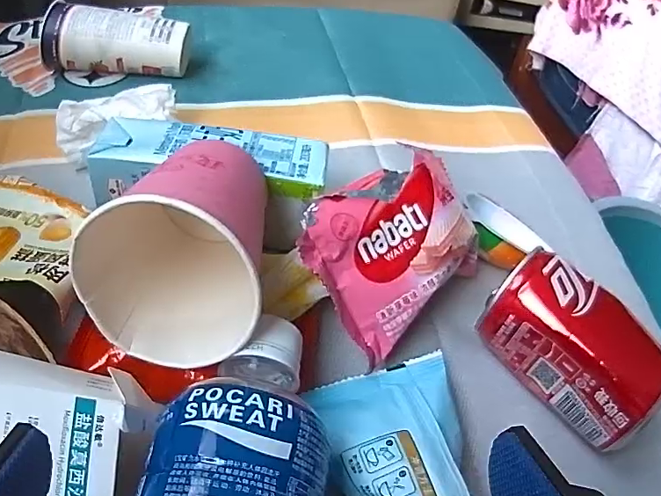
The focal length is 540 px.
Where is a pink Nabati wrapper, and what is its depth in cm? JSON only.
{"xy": [394, 258], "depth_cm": 23.0}
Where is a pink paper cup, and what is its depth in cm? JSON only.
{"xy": [175, 258], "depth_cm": 23.4}
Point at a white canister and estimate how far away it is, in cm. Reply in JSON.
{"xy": [122, 38], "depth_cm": 35.1}
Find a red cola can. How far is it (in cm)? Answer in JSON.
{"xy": [578, 354], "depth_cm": 20.6}
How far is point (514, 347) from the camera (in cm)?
23.2
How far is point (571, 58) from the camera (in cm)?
66.8
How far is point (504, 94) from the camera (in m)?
0.409
